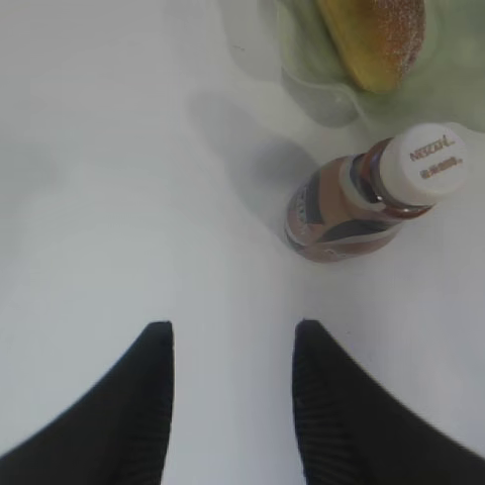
<question>alignment move for the bread at (378,34) (cm)?</question>
<answer>right by 9.6 centimetres / up by 7.2 centimetres</answer>
<question>left or right to line up w/ the bottle at (349,211)?</question>
<answer>right</answer>
<question>distance camera the bread at (378,34)
I need it in cm.</question>
<answer>32.5 centimetres</answer>
<question>how far ahead along the gripper direction is the bottle at (349,211)
I need it in cm.</question>
<answer>13.8 centimetres</answer>
